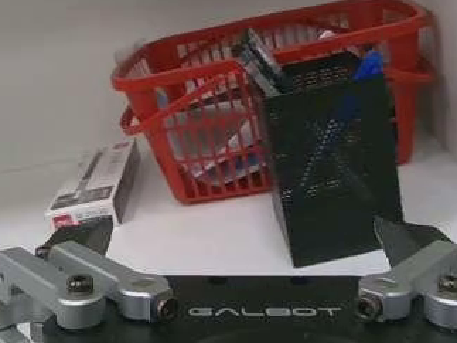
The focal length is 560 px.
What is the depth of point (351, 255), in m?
0.338
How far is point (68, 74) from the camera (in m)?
0.595
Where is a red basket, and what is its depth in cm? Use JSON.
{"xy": [191, 99], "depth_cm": 39.7}
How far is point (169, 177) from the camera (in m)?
0.443
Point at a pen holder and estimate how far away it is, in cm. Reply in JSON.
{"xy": [330, 138], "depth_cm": 31.6}
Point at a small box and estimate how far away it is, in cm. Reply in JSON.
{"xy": [94, 192], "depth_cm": 46.3}
